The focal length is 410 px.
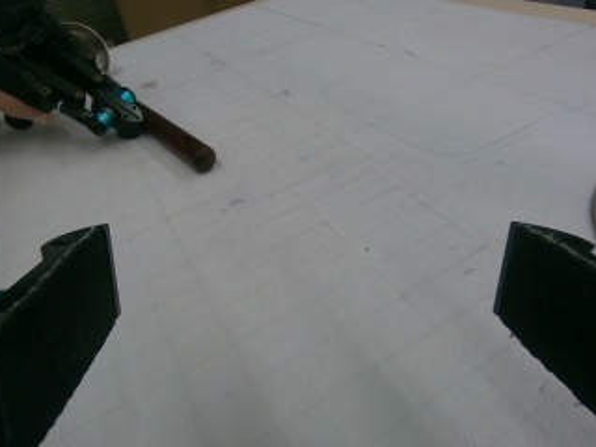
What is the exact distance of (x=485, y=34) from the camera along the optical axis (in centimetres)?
37.6

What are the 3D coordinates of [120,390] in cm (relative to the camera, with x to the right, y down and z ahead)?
(-7.0, 6.5, 15.2)

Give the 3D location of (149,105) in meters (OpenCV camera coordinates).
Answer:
(-0.136, -0.109, 0.361)

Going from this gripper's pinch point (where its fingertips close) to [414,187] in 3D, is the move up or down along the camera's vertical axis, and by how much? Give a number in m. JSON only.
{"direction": "up", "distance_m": 0.026}

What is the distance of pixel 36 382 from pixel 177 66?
42.8 cm

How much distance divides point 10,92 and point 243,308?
0.250 meters

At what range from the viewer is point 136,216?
236mm

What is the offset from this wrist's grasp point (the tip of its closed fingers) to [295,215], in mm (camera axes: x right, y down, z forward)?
(-1, -11, 106)

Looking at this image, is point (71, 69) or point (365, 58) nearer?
point (71, 69)

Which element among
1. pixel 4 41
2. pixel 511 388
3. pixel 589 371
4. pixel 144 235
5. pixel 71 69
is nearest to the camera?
pixel 589 371

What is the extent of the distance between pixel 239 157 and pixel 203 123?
66mm

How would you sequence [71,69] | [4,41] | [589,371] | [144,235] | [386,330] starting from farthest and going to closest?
1. [71,69]
2. [4,41]
3. [144,235]
4. [386,330]
5. [589,371]

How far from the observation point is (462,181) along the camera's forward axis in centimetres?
22.4

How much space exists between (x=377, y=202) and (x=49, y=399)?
7.11 inches

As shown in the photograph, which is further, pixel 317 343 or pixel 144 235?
pixel 144 235

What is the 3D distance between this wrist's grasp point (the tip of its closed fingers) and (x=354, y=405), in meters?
0.065

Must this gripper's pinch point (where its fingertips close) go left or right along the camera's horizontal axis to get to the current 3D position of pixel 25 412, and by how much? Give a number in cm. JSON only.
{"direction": "left", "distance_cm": 4.0}

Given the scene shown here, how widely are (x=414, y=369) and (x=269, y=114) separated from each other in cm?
22.4

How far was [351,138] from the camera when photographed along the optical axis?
0.888 ft

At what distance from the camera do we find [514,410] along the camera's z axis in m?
0.134

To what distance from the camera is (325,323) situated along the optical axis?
6.54 inches

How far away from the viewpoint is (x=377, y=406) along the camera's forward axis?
139mm

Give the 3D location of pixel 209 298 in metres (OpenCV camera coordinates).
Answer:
(-0.041, 0.034, 0.182)

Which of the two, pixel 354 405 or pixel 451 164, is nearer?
pixel 354 405

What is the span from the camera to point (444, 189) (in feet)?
0.726

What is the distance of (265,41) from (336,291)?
14.25 inches

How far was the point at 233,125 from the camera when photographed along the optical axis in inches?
12.07
